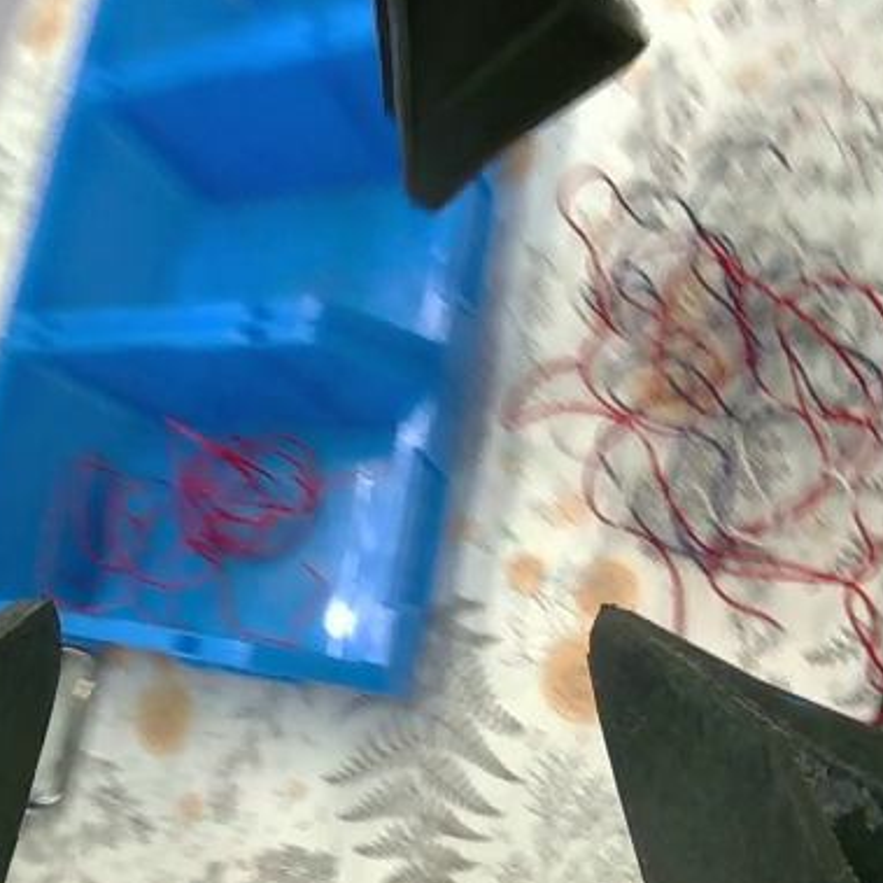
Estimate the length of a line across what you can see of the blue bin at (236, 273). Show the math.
Actual span ~ 25.1 cm
Edge pixels: (28, 254), (476, 354)
Span in the image = sqrt((476 - 28)**2 + (354 - 254)**2) = 459 px
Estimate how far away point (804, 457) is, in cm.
39.6
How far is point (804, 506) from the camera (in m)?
0.391
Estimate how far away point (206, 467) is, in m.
0.540
